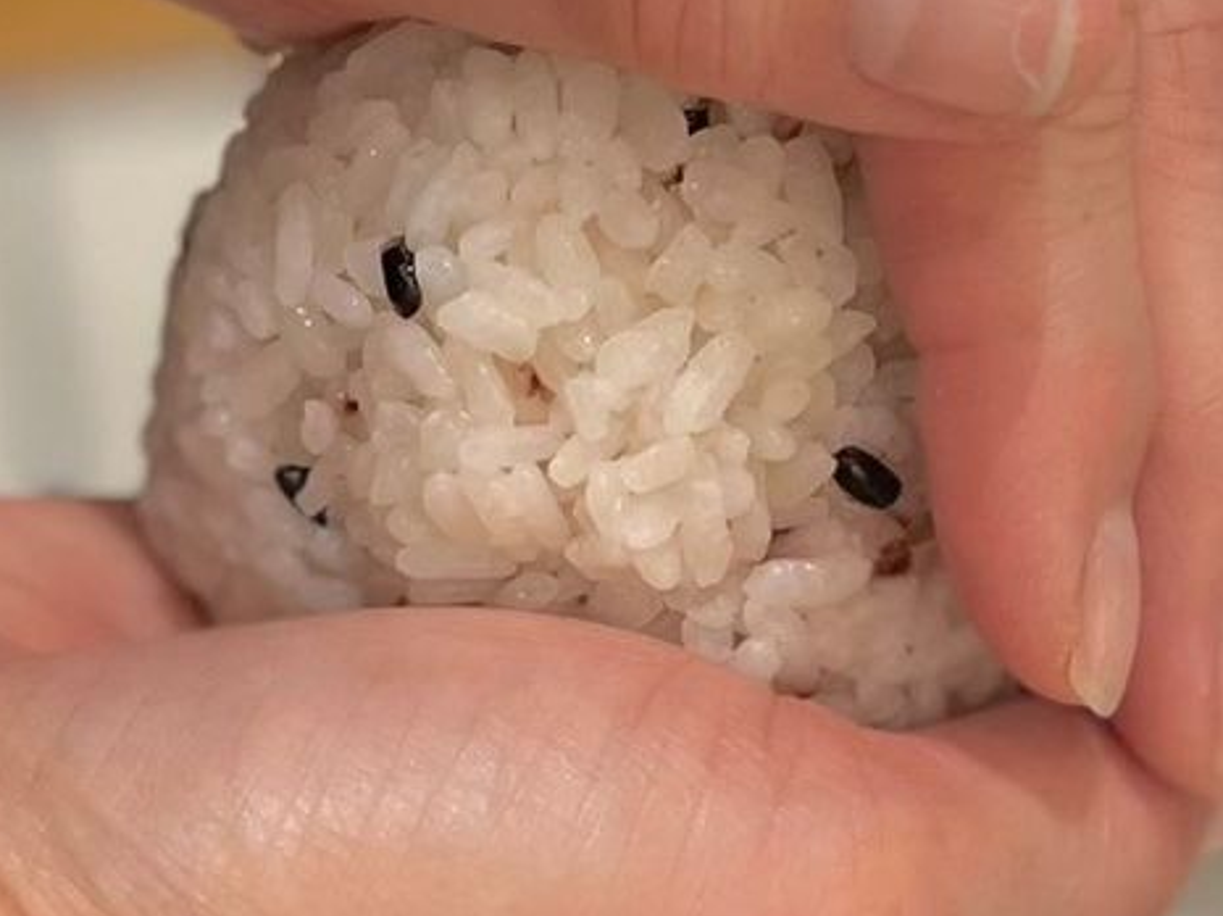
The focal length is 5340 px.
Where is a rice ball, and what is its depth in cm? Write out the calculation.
Position in the image: (551, 372)
Edges: (185, 232), (1000, 669)
Size in the image = √((1000 - 185)² + (669 - 232)²) = 925 px
True size ≈ 6.8 cm
Depth = focal length × true size / size in the image = 5340 × 6.8 / 925 = 39.3 cm
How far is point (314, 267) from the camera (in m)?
0.395
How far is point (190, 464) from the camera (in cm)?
41.1
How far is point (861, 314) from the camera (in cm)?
39.5
